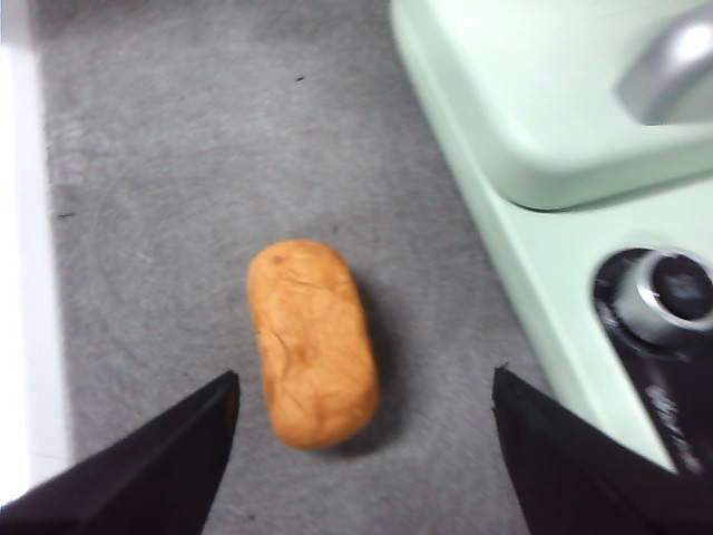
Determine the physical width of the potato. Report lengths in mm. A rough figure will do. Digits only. 44
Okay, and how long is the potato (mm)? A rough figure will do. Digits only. 90
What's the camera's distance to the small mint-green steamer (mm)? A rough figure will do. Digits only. 198
